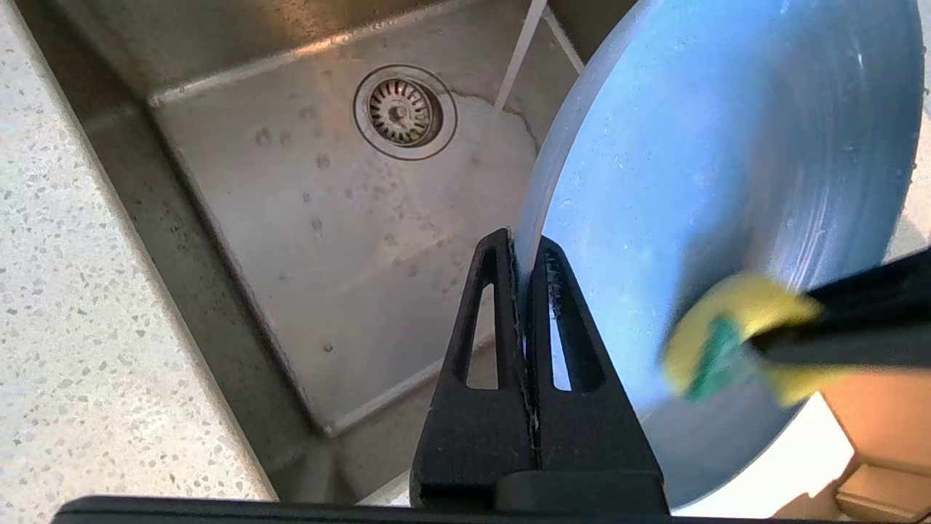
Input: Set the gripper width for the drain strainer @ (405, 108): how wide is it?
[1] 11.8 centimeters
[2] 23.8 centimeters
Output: 1
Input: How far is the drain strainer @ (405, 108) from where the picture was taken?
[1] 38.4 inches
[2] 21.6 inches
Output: 2
